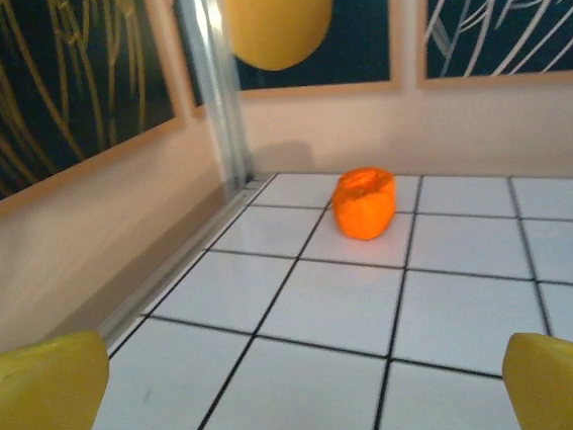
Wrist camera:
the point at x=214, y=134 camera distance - 22.9 inches.
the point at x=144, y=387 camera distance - 10.8 inches.
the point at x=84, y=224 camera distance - 15.1 inches.
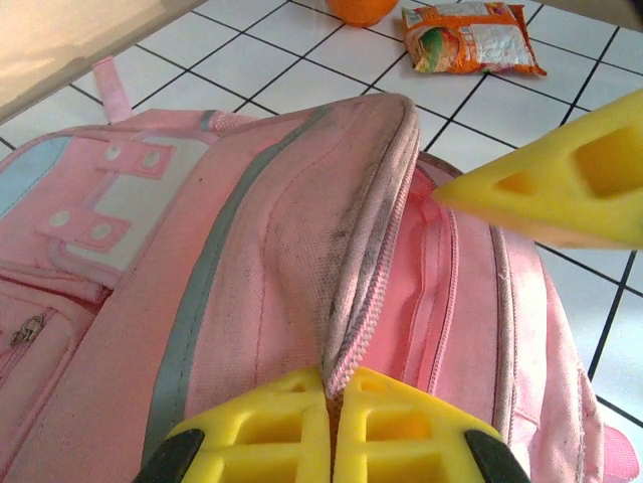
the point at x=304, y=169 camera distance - 4.9 inches.
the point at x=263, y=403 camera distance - 2.9 inches.
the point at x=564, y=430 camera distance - 6.7 inches.
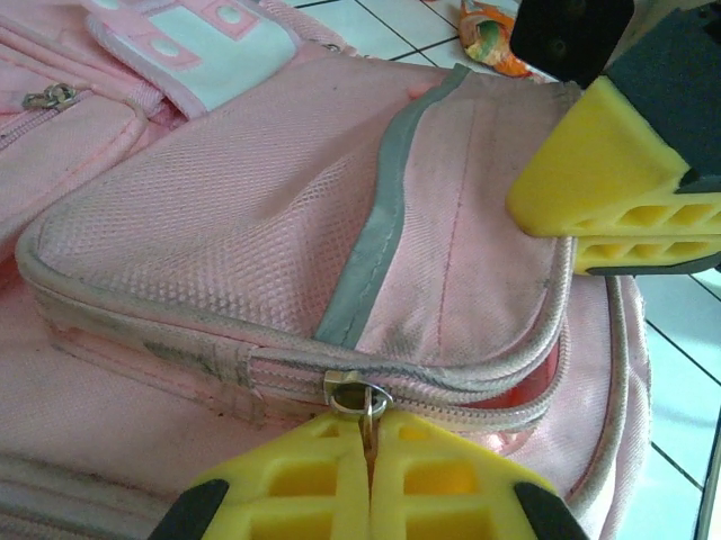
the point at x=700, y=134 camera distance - 4.0 inches.
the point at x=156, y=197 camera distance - 4.8 inches.
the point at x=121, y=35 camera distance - 7.9 inches.
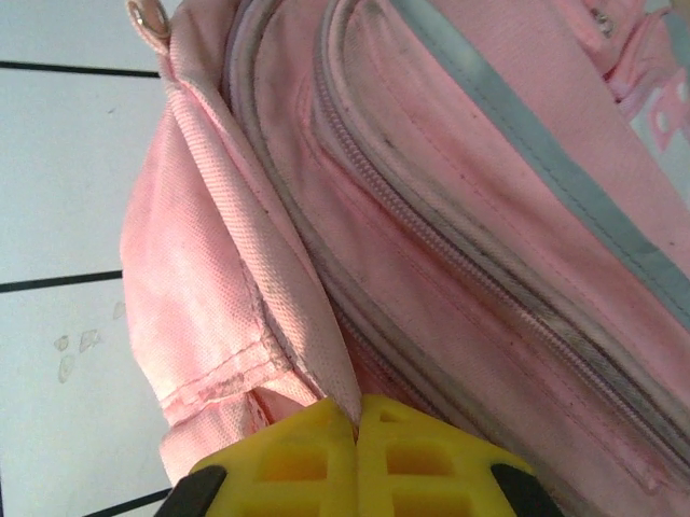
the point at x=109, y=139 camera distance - 7.9 inches.
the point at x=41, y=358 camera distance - 6.9 inches.
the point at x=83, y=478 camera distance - 6.9 inches.
